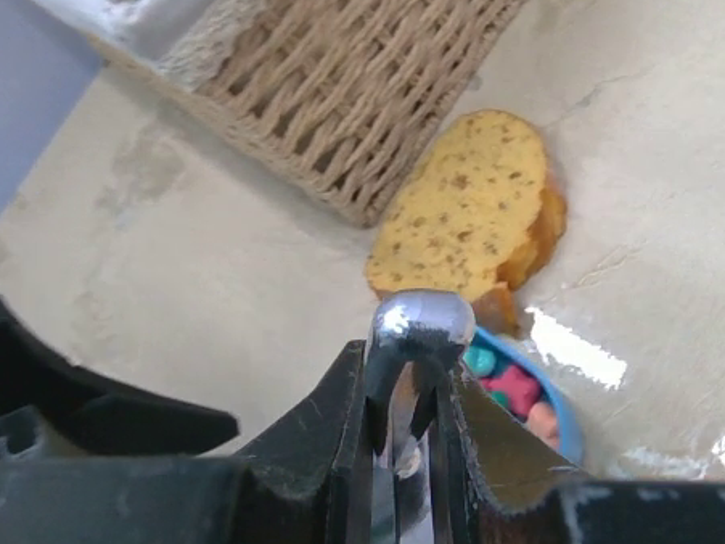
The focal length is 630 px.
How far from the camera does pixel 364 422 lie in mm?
97

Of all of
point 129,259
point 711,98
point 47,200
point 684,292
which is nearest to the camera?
point 684,292

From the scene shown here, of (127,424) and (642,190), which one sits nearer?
(127,424)

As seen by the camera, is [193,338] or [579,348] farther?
[193,338]

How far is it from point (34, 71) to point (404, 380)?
59.2 centimetres

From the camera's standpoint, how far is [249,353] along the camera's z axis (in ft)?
1.273

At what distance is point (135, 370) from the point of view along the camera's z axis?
433 mm

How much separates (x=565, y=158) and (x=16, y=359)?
262 millimetres

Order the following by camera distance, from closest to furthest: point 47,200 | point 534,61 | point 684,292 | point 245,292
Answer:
point 684,292 → point 534,61 → point 245,292 → point 47,200

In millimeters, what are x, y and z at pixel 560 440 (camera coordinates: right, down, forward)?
(76, 65, 238)

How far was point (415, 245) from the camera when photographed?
12.80 inches

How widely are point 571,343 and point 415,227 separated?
9.8cm

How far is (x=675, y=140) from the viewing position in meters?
0.298

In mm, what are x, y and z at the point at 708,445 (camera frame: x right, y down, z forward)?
(142, 71, 249)

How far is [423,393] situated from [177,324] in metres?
0.351

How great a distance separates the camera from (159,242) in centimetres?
46.5

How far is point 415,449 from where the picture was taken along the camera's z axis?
11.4 centimetres

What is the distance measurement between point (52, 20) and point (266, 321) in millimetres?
368

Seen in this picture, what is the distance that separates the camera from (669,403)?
10.29 inches

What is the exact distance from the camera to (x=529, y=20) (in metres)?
0.367

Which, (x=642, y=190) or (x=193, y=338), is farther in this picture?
(x=193, y=338)

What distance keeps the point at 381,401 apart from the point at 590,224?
234mm

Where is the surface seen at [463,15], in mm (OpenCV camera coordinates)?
(55, -139, 340)
